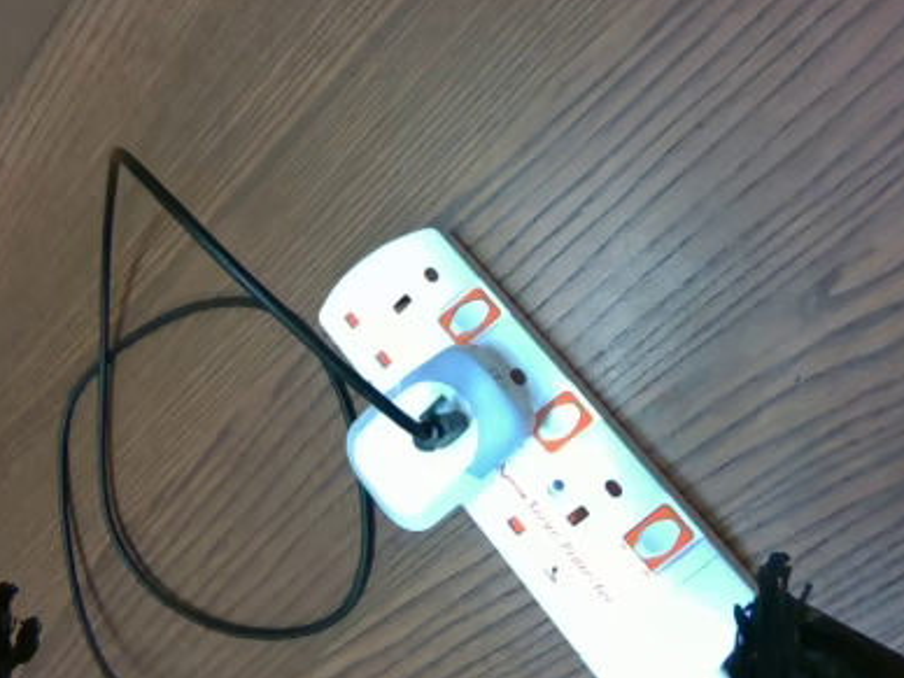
fingertips to the socket located at (571, 518), forward component along the gripper's axis only? Roughly is fine. Answer: 6 inches.
Along the approach direction, how far is the plug located at (420, 443) past the fingertips? Roughly is fine. Answer: 6 inches.
The socket located at (571, 518) on the left side of the tool? Return a boolean. Answer: False
How far must I push the gripper forward so the fingertips line up with the red switch located at (560, 425)? Roughly is fine. Answer: 7 inches.
